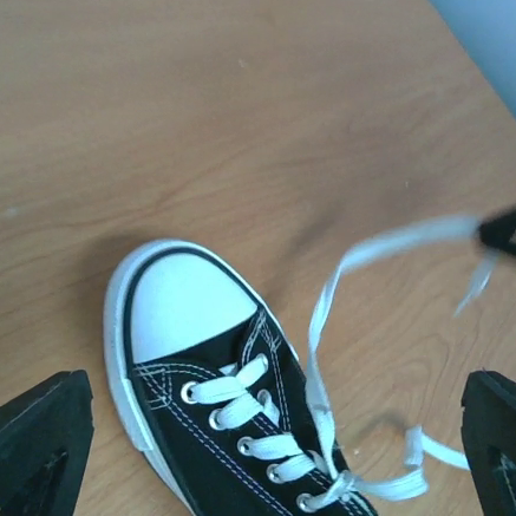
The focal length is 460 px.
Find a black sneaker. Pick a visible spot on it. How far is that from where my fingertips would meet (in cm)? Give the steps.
Where the fingertips would meet: pixel (277, 401), depth ≈ 9.5 cm
Black sneaker: pixel (206, 377), depth ≈ 19.9 cm
Ahead = object depth − fingertip depth = 19.9 − 9.5 = 10.4 cm
Right of the fingertips ≈ -3.0 cm
Down from the fingertips ≈ 2.7 cm
Straight-line distance = √(ahead² + right² + down²) = √(10.4² + (-3.0)² + 2.7²) = 11.2 cm
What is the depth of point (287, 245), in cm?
30.8
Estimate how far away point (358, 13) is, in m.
0.490
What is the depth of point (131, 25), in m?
0.321
